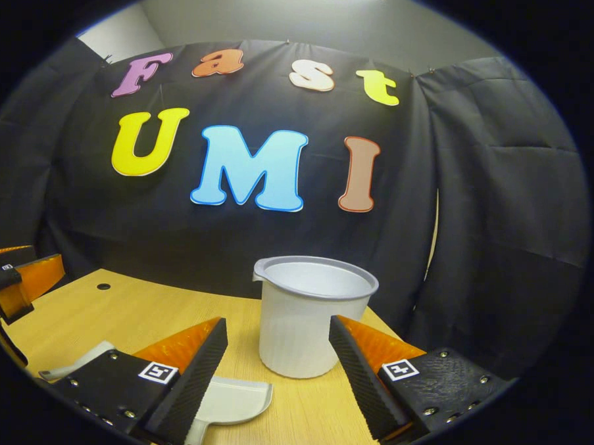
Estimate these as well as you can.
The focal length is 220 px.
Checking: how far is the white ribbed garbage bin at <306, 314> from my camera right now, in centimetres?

It's 28.5 centimetres away.

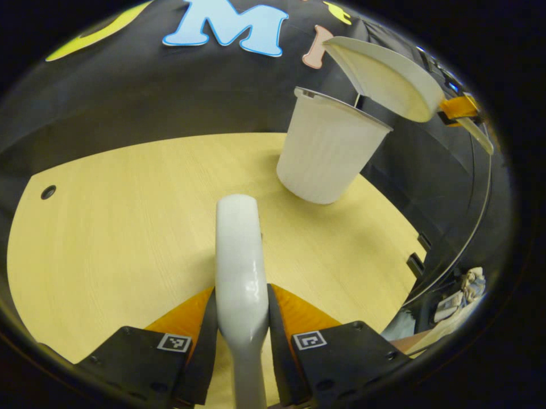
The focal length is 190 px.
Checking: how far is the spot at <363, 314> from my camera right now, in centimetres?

It's 25.1 centimetres away.

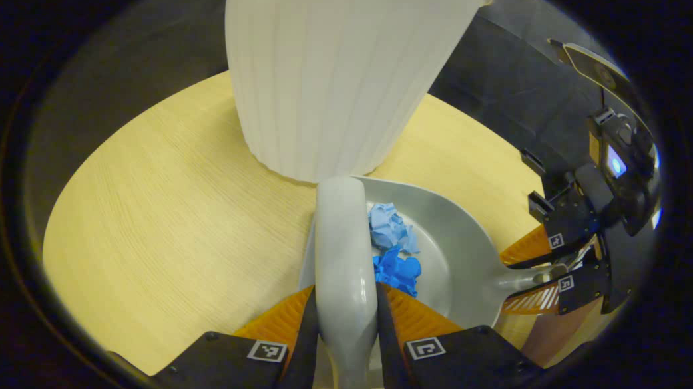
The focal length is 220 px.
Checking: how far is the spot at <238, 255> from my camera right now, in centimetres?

It's 17.6 centimetres away.

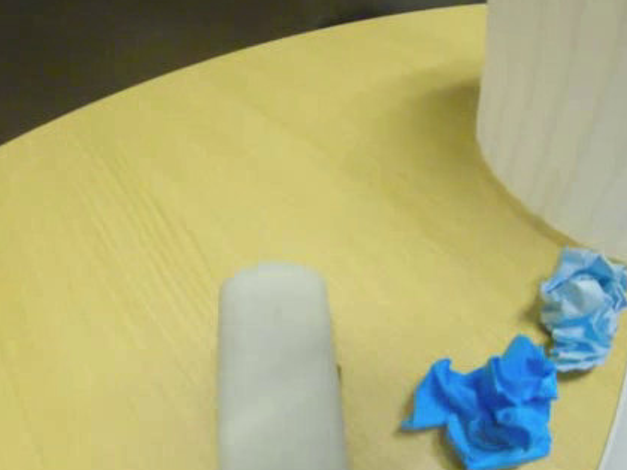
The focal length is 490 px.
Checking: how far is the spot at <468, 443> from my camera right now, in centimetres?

It's 14.1 centimetres away.

